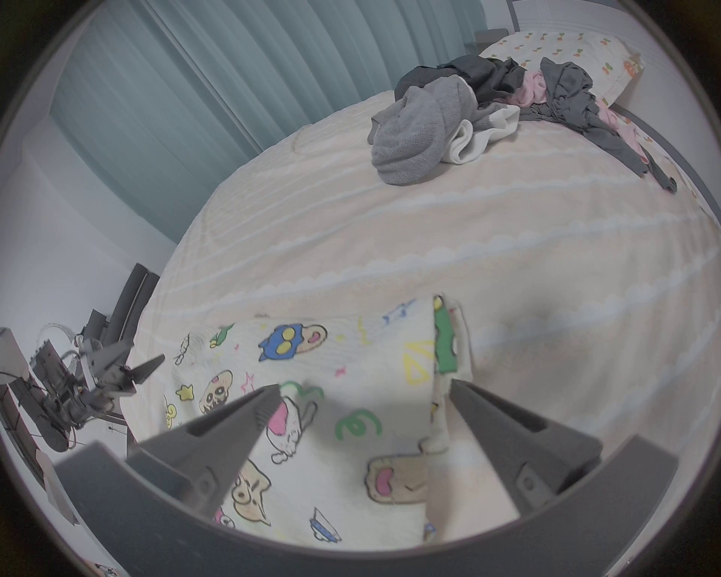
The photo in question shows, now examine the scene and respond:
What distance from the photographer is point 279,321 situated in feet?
0.565

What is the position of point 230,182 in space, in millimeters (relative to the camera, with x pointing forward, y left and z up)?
(878, 724, 597)

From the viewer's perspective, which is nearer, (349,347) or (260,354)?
(349,347)

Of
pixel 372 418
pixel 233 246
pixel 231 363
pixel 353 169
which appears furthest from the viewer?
pixel 233 246

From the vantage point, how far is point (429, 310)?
10.1 cm

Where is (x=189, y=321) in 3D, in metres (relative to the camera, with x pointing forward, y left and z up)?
(0.316, 0.351, -0.065)

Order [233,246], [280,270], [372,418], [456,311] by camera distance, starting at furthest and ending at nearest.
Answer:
[233,246]
[280,270]
[456,311]
[372,418]

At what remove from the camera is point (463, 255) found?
156 mm

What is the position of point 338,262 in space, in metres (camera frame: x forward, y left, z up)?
(0.209, 0.024, 0.029)

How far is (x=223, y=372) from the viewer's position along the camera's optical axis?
0.151m

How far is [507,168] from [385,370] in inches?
10.85

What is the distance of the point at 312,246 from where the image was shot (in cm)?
24.3

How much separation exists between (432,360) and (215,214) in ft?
2.900

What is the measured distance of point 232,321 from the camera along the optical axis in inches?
9.50

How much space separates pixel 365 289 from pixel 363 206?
0.414 ft

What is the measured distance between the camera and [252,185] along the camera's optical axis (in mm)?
588

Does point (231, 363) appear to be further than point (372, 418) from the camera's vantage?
Yes

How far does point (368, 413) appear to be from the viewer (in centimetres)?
8.0

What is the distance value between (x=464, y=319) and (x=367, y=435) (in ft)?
0.338

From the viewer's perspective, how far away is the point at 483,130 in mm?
207

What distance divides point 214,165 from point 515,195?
6.110 ft

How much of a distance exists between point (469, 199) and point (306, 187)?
0.303 metres

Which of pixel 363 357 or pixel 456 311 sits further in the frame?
pixel 456 311
